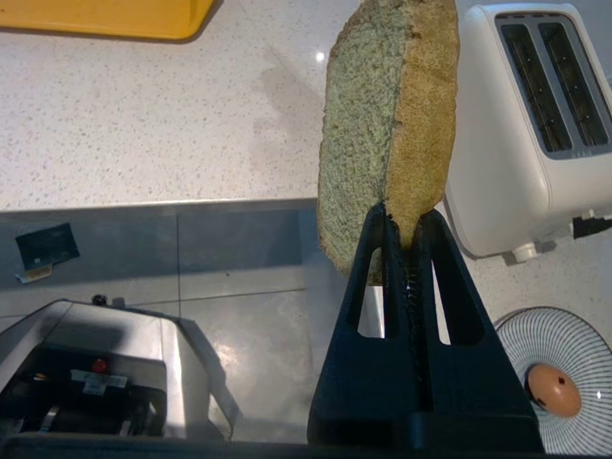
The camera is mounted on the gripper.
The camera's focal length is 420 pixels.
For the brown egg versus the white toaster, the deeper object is the brown egg.
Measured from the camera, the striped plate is 47.7 cm away.
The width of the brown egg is 4.2 cm.
